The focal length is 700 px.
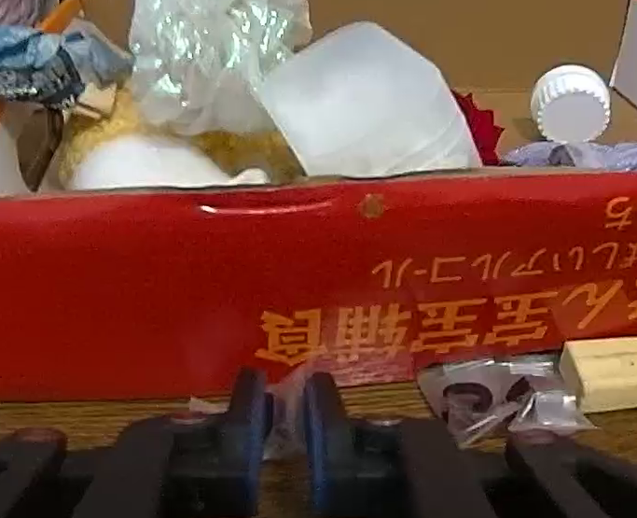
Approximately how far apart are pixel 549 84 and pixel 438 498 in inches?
11.29

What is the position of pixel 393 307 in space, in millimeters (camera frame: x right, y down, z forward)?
(20, 13, 188)

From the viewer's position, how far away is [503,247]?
0.18 m

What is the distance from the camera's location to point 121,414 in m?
0.20

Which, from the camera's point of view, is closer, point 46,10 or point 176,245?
point 176,245

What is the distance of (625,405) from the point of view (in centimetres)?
19.5

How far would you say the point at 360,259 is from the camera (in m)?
0.18

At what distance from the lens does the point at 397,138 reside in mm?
178

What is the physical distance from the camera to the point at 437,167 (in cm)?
17.5

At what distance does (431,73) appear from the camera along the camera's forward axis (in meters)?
0.19

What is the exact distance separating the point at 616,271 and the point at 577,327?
0.075 ft

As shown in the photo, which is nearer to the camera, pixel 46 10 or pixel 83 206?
pixel 83 206

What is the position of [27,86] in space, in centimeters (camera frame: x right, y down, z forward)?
(-9.6, -5.6, 21.1)

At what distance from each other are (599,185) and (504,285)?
3.8 cm

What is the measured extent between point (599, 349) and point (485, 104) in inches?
8.50

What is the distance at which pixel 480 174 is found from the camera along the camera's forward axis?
170mm
